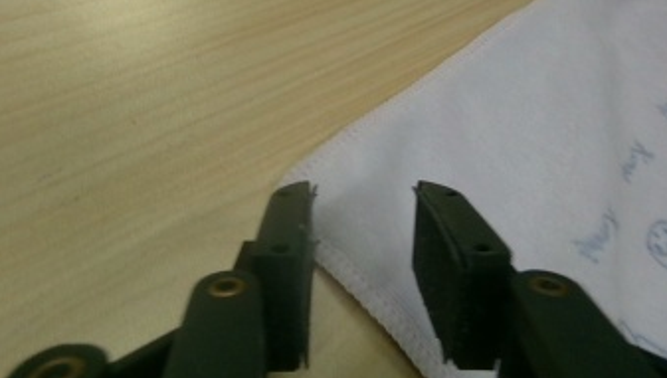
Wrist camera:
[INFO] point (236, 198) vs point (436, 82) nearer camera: Point (236, 198).
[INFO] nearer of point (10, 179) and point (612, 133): Point (10, 179).
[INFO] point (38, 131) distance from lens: 13 centimeters.
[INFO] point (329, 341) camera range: 12 centimeters.
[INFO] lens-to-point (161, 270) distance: 12 centimeters.
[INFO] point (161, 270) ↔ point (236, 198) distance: 3 centimeters.
